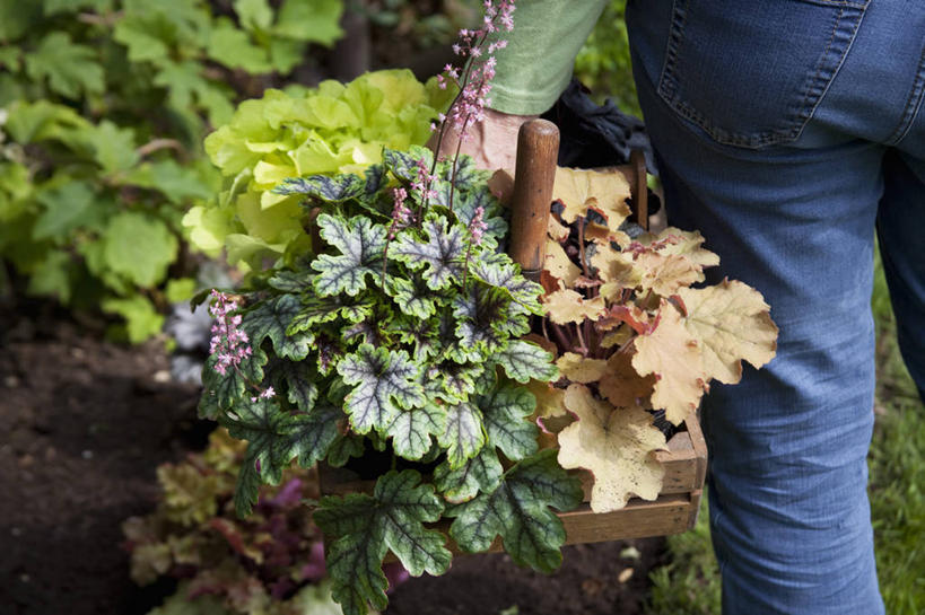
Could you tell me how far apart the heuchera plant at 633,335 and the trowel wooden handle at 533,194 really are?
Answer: ~0.141 m
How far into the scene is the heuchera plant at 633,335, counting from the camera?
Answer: ~1.113 m
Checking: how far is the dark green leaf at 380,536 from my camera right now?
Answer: ~1.081 m
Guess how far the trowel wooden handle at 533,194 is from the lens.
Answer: ~1.077 m
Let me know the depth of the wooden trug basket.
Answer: ~1.109 m
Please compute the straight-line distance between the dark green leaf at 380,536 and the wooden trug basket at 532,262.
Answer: ~0.246 m
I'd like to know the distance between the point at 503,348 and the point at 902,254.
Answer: ~0.381 m
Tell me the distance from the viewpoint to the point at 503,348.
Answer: ~1.069 m
